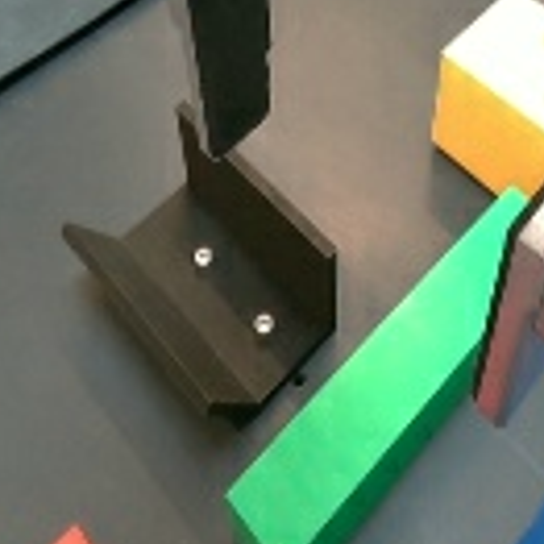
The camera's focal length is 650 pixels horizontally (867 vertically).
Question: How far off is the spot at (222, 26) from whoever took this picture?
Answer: 17 cm

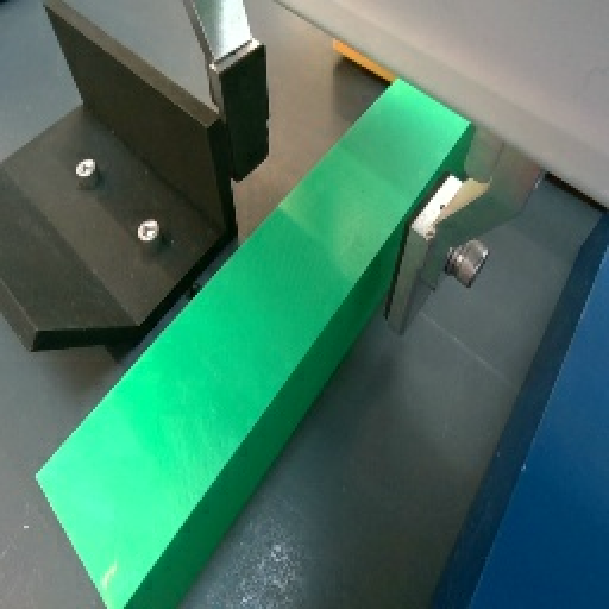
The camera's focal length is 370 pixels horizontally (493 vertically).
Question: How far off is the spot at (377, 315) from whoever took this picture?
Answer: 16 cm

